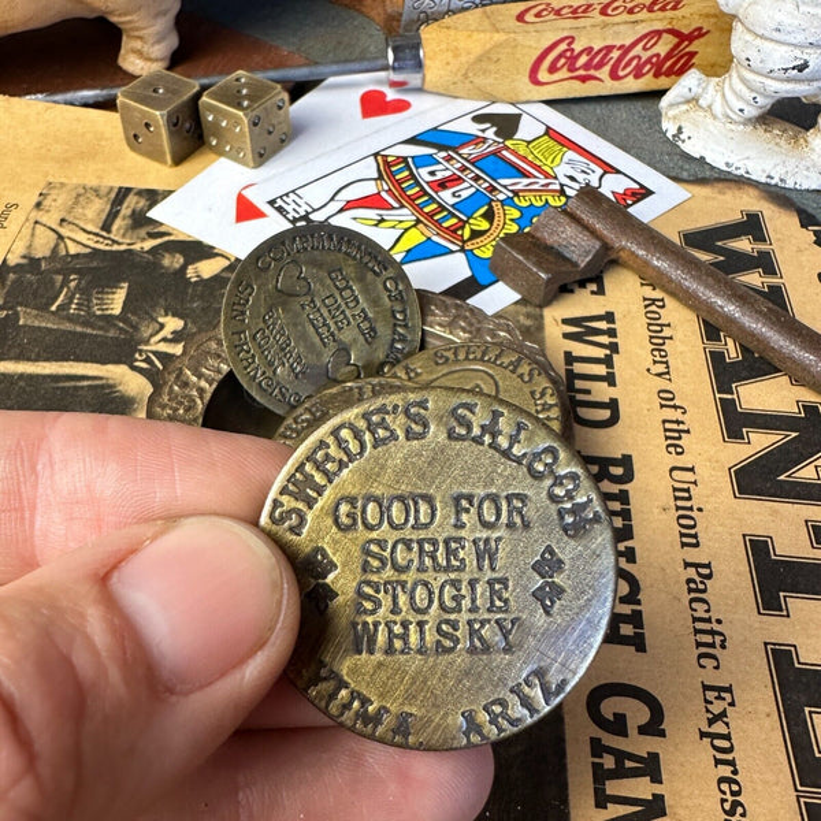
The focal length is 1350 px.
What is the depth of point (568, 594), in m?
0.177
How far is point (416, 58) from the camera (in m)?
0.278
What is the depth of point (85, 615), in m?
0.165
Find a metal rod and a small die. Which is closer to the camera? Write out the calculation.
Metal rod: at (215, 78), depth ≈ 28.2 cm
Small die: at (162, 116), depth ≈ 25.5 cm
Compare the depths: 25.5 < 28.2
Closer: small die
